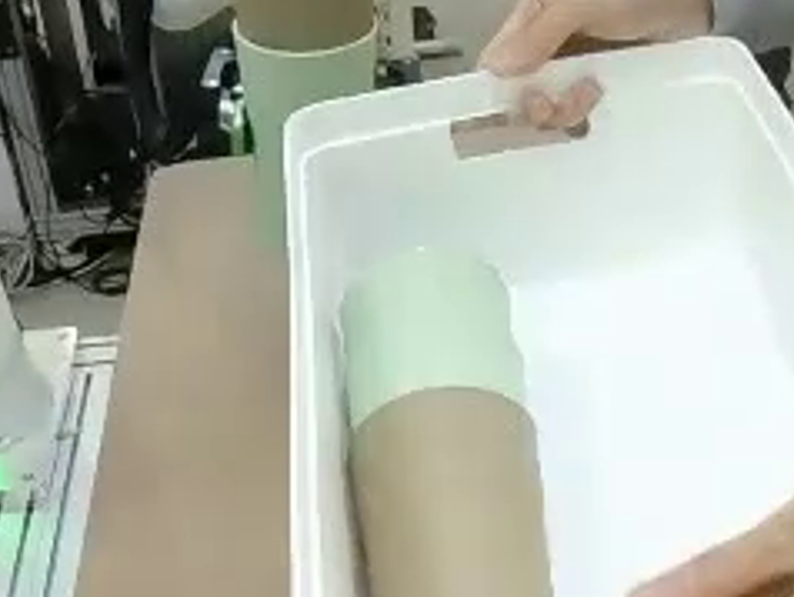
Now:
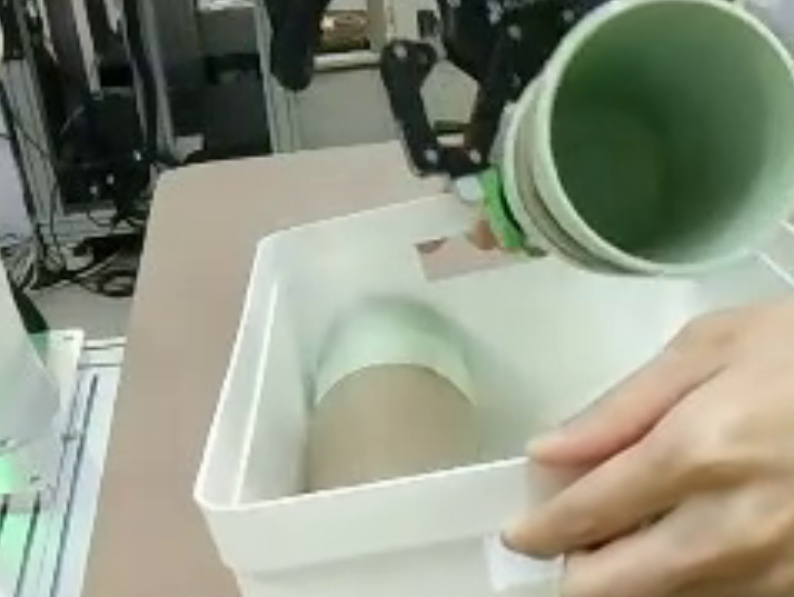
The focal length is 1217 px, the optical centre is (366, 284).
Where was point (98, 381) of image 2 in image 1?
[92, 379]
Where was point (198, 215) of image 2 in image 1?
[193, 215]
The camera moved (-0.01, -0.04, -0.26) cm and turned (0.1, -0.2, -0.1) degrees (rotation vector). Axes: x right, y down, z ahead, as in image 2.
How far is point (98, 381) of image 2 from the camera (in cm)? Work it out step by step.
In image 1: (92, 379)
Lens distortion: small
Without the rotation = (92, 379) rotated by (-0.1, 0.2, 0.1) degrees = (96, 381)
Shift in x = 96 - 98 = -2 px, too small to triangulate
Estimated depth ≈ 117.3 cm
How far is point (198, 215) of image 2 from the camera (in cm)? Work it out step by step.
In image 1: (193, 215)
Lens distortion: small
Without the rotation = (193, 215) rotated by (-0.1, 0.2, 0.1) degrees = (197, 217)
Shift in y = 217 - 215 = 2 px, too small to triangulate
Estimated depth ≈ 114.1 cm
